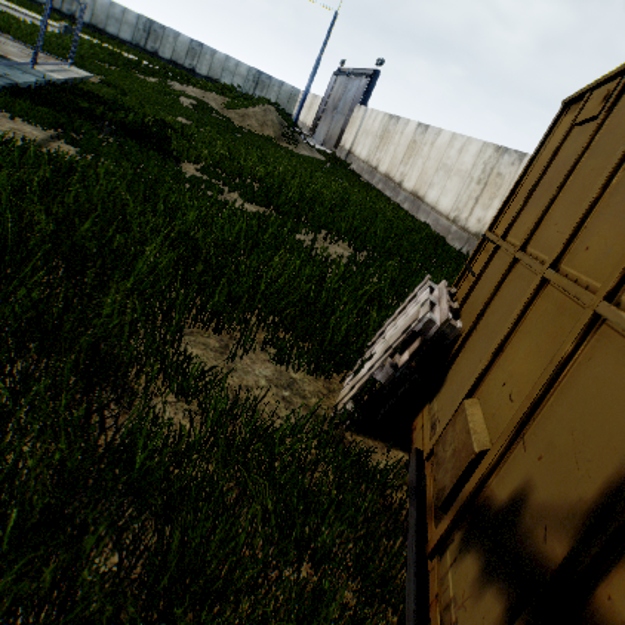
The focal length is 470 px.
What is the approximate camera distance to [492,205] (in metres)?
14.1

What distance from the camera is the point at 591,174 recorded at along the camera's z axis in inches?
116

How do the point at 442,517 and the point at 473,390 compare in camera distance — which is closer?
the point at 442,517

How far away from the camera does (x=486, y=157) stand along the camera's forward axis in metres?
15.0

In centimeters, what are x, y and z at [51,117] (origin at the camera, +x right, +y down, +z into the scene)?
(-518, -393, 976)

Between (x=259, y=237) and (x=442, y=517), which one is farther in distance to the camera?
(x=259, y=237)

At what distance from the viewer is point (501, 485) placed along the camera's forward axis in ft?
7.03

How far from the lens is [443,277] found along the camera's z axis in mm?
9984

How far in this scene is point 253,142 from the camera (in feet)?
62.8

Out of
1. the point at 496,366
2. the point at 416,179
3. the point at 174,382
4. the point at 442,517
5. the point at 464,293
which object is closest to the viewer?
the point at 442,517

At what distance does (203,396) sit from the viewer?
12.2ft

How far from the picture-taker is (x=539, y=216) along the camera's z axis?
3.46 meters

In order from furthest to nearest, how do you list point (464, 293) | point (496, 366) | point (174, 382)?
point (464, 293), point (174, 382), point (496, 366)

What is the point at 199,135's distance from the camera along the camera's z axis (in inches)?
554

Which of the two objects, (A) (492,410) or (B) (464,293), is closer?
(A) (492,410)

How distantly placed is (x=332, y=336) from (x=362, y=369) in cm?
70

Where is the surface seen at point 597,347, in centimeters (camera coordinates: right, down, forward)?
(120, 15, 189)

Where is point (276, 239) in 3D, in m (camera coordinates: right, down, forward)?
(-0.56, -1.19, 7.61)

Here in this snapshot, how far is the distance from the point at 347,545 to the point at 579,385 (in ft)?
5.76

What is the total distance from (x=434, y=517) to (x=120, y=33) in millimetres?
54483

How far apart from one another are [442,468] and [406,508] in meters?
0.88

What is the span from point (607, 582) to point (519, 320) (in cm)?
178

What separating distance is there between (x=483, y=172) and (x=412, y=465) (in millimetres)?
14026
